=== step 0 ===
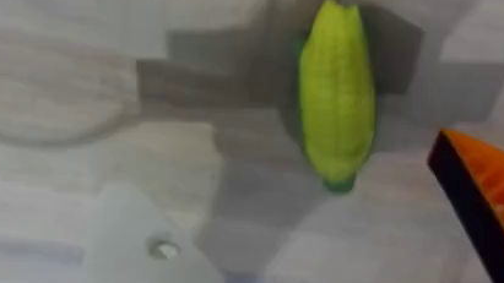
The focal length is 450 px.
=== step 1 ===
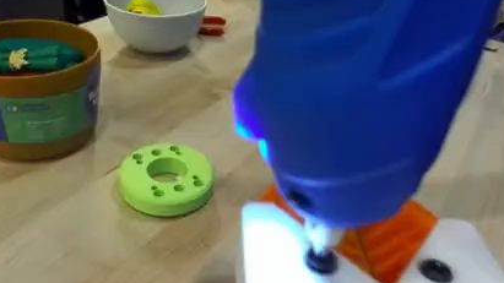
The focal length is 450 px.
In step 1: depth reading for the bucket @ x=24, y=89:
37.4 cm
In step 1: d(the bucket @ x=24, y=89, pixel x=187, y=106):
21.4 cm
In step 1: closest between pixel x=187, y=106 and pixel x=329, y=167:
pixel x=329, y=167
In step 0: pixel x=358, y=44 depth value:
19.4 cm
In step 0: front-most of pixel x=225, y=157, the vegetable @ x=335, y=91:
the vegetable @ x=335, y=91
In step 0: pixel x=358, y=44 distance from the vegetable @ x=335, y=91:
2.2 cm
